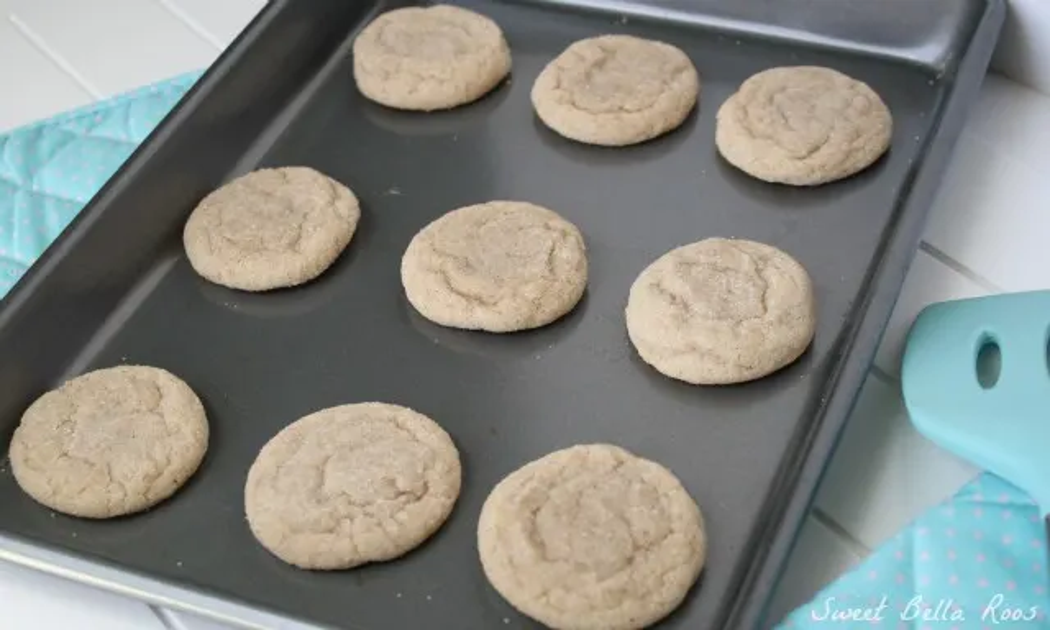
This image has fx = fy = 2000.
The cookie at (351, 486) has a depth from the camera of 67.6 centimetres.
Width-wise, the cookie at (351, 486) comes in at 7.4 centimetres.
